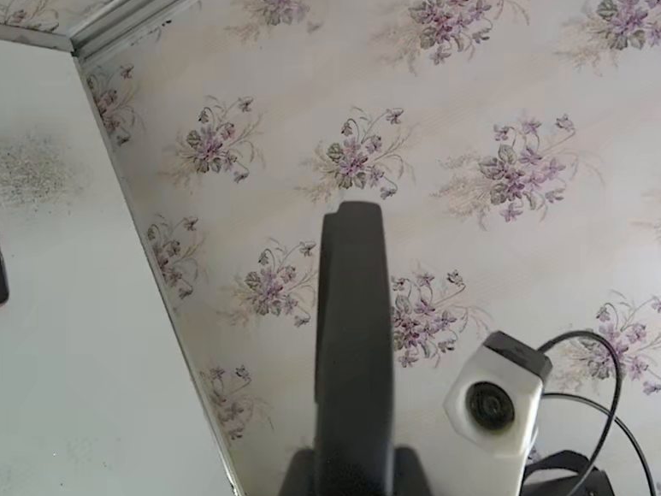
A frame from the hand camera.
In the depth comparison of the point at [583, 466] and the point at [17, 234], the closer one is the point at [583, 466].
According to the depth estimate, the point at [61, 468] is 0.60 m from the camera.
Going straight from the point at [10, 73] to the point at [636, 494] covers 0.90 m.
